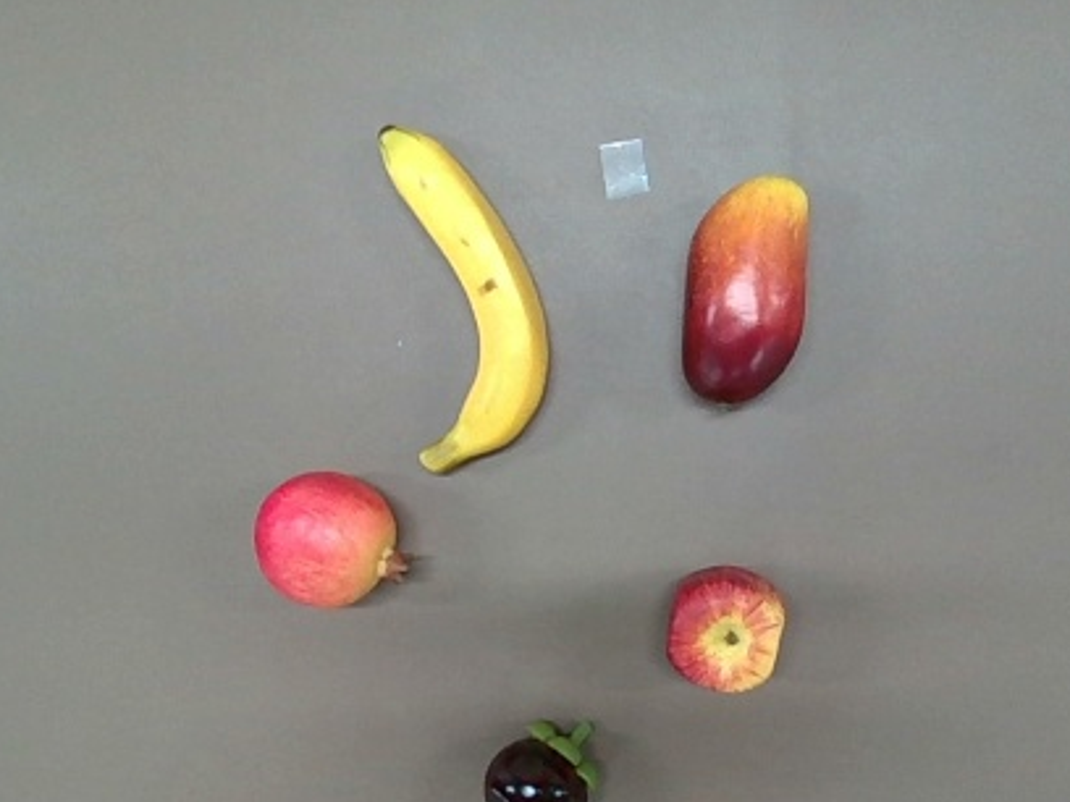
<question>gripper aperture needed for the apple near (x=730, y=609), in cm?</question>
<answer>Around 6.1 centimeters across.</answer>
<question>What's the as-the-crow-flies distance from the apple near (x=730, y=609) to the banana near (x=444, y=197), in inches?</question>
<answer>That's roughly 10.6 inches.</answer>
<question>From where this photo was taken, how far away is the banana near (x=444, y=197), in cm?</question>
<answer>Approximately 54.3 centimeters.</answer>
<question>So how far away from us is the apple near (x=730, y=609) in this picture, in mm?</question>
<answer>The camera is 546 millimeters from the apple near (x=730, y=609).</answer>
